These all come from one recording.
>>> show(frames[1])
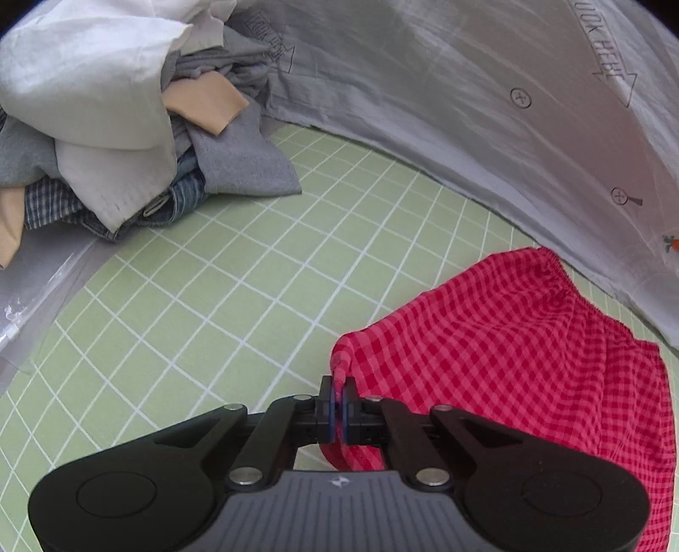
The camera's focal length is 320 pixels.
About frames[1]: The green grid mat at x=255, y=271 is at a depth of 28 cm.
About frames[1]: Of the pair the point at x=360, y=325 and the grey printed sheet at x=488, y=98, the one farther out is the grey printed sheet at x=488, y=98.
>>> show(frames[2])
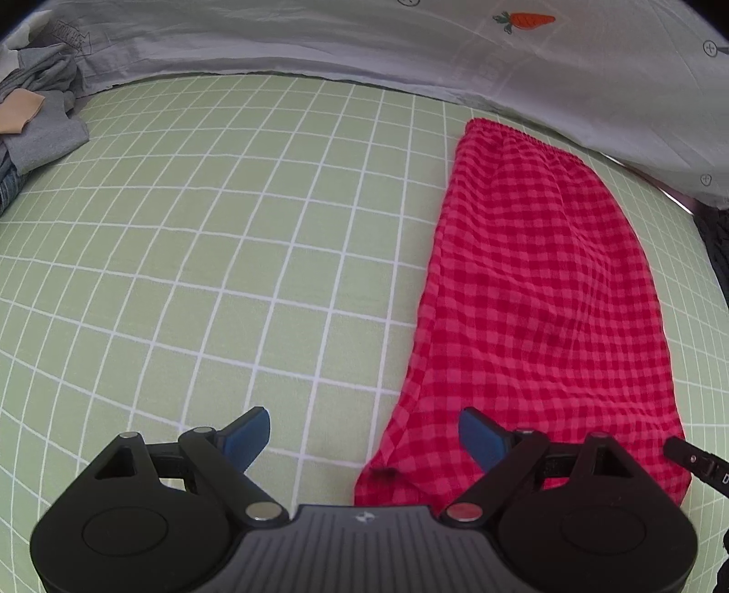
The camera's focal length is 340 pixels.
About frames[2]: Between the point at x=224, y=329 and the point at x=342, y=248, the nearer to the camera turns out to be the point at x=224, y=329.
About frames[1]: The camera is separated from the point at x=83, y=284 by 24 cm.
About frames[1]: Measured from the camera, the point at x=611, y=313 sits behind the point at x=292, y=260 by 5 cm.
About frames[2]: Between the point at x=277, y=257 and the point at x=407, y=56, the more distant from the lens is the point at x=407, y=56.
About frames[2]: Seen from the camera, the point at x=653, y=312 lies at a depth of 24 cm.
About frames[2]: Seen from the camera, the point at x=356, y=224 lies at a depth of 25 cm.
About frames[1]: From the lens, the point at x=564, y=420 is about 23 cm away.
